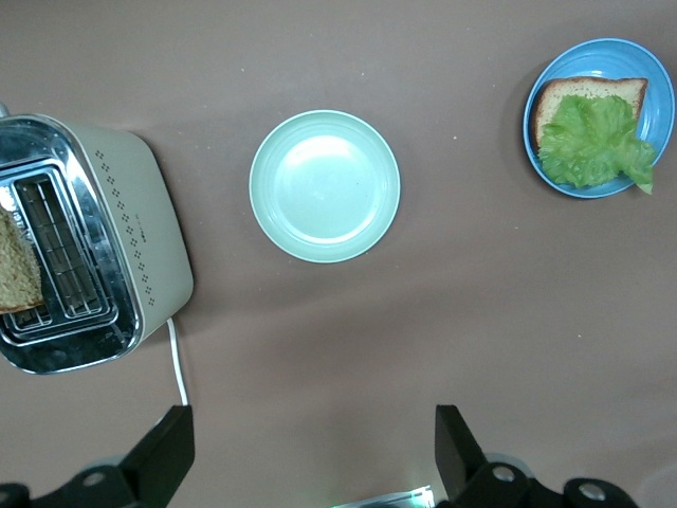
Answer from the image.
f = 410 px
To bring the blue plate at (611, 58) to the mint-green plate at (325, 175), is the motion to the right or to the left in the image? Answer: Left.
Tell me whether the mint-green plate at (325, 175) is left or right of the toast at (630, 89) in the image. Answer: Left.
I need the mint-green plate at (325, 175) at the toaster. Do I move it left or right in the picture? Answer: Left.
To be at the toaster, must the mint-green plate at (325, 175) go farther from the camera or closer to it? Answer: Closer.
